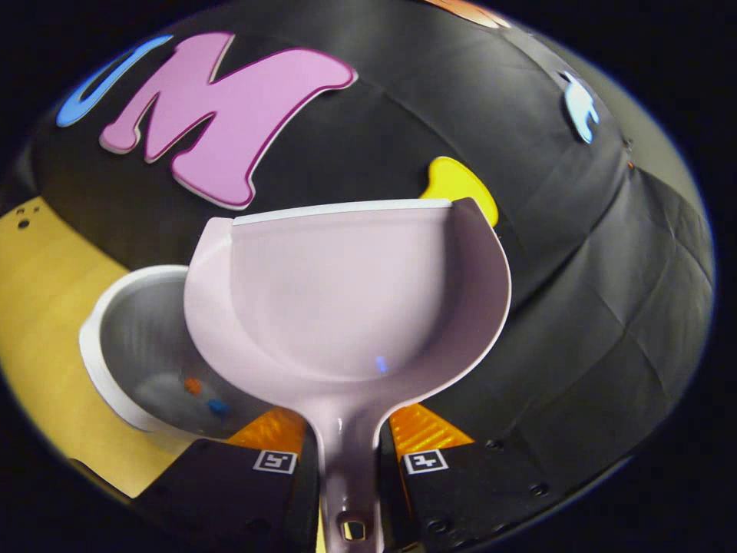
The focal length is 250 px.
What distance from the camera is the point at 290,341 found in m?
0.16

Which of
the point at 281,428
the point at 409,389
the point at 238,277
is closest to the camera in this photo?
the point at 281,428

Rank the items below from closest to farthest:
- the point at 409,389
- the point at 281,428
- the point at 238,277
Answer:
the point at 281,428, the point at 409,389, the point at 238,277

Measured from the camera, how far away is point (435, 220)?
6.94 inches

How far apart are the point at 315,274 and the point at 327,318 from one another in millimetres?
36

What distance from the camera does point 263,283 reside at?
0.545ft

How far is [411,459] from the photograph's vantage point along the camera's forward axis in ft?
0.20

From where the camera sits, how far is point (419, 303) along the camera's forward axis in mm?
165

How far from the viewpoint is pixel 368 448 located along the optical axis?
8.3 centimetres

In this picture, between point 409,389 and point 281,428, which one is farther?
point 409,389

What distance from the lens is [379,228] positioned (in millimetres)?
174

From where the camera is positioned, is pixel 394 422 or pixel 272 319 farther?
pixel 272 319

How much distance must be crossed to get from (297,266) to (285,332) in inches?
2.13

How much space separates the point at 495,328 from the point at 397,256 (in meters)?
0.09

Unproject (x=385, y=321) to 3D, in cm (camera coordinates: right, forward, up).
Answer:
(1.2, 16.1, -3.4)

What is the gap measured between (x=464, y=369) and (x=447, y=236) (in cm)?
10.8

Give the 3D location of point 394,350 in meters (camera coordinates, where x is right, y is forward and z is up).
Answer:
(0.018, 0.155, -0.055)

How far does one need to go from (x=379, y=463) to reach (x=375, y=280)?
0.415 feet

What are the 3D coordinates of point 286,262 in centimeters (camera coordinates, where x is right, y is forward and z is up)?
(-5.9, 17.0, 1.2)

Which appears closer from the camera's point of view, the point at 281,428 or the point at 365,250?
the point at 281,428

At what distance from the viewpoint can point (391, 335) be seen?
15.9cm

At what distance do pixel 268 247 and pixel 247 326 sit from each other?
67mm

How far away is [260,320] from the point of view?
15.9cm
